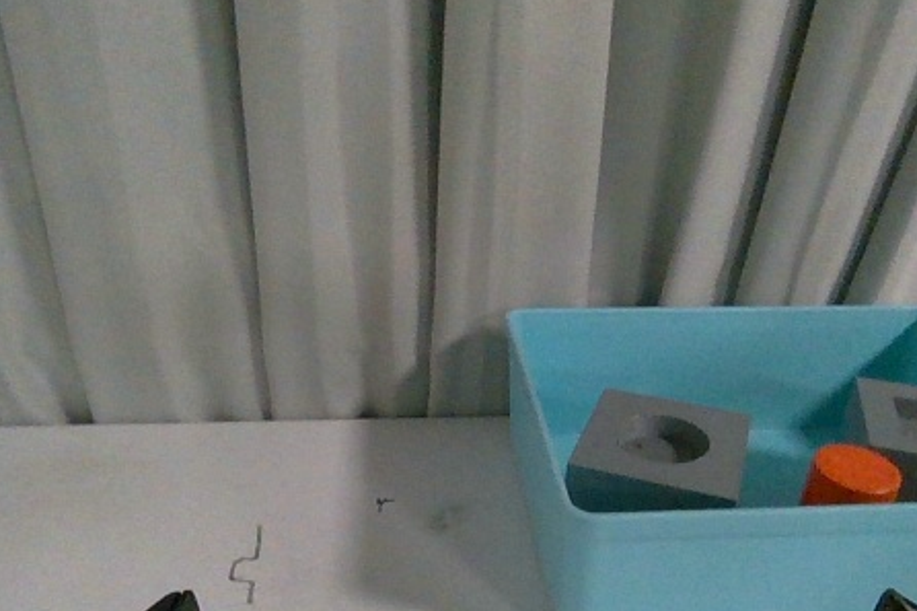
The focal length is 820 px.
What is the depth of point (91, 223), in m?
0.528
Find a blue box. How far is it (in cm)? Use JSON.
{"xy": [761, 574], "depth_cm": 39.7}
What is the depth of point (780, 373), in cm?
60.9
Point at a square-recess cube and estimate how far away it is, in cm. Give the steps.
Location: (652, 455)
Edge pixels: (577, 446), (742, 471)
Size in pixels = sqrt((742 - 577)^2 + (471 - 446)^2) = 167 px
Real size ≈ 8.8 cm
Depth = focal length * real size / size in pixels = 820 * 8.8 / 167 = 43.2 cm
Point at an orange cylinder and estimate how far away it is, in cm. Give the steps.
Location: (848, 476)
Edge pixels: (809, 475), (901, 475)
Size in pixels = 901 - 809 = 92 px
Real size ≈ 4.6 cm
Depth = focal length * real size / size in pixels = 820 * 4.6 / 92 = 41.0 cm
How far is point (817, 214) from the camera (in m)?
0.564
